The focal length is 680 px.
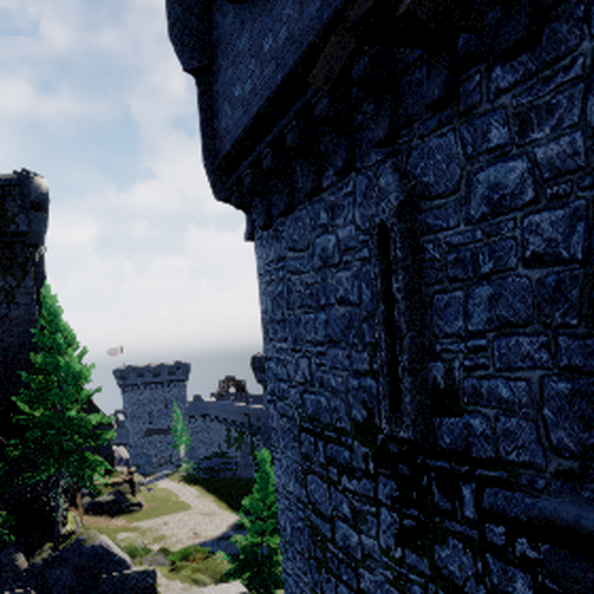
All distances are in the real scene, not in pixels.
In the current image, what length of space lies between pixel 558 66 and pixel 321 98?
11.2 ft

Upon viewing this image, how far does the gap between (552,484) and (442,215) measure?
256cm

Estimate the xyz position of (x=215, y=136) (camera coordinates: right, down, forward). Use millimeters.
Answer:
(-1356, -2556, 12014)

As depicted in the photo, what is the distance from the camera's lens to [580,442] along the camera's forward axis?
462 centimetres

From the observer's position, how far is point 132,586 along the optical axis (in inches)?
638

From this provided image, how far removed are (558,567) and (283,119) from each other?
6.57 m

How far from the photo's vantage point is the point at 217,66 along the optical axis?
38.2 ft

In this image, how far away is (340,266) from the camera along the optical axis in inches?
329

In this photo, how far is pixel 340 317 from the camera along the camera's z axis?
8.41 metres

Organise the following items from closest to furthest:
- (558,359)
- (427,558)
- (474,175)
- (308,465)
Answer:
(558,359) < (474,175) < (427,558) < (308,465)

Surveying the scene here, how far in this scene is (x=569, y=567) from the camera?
4004mm

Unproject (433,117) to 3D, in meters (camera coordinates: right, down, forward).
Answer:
(1.21, -1.51, 6.36)

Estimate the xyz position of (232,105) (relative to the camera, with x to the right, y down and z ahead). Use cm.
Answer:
(-97, -279, 1097)

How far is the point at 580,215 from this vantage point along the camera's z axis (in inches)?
184

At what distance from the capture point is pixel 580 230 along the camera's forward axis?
15.3 ft

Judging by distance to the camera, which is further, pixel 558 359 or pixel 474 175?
pixel 474 175

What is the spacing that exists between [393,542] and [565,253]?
3.95 meters

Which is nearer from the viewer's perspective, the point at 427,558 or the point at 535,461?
the point at 535,461

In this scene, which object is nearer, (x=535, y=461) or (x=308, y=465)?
(x=535, y=461)

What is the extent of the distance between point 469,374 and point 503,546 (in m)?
1.48

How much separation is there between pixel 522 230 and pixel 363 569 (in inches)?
190

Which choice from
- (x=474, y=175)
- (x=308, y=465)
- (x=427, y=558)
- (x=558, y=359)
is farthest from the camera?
(x=308, y=465)

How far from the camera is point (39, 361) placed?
34.2 m
